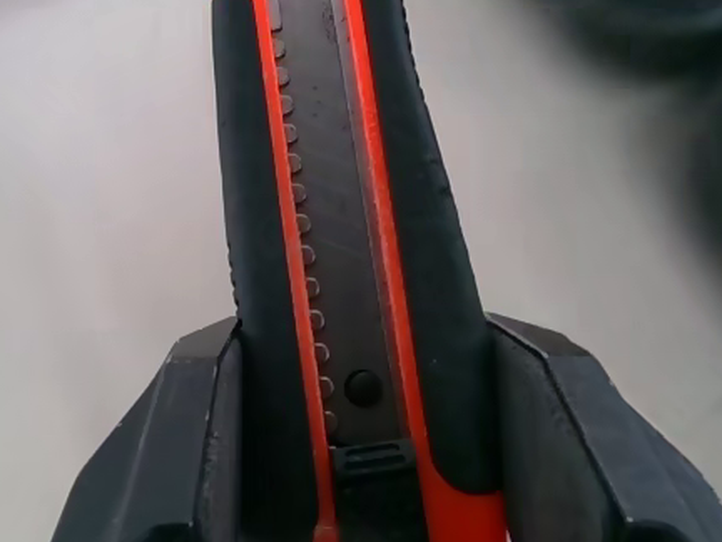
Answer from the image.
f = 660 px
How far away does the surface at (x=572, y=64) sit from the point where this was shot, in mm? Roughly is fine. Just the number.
181
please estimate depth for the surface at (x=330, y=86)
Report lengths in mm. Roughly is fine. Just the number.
99
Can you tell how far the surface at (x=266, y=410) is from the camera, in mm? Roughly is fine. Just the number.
82
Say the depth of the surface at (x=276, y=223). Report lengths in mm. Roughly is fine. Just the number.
91
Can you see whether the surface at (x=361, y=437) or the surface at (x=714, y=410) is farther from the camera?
surface at (x=714, y=410)
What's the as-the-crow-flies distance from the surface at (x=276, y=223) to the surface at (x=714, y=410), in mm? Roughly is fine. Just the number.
111
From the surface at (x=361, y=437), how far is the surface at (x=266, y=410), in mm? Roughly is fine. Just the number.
13
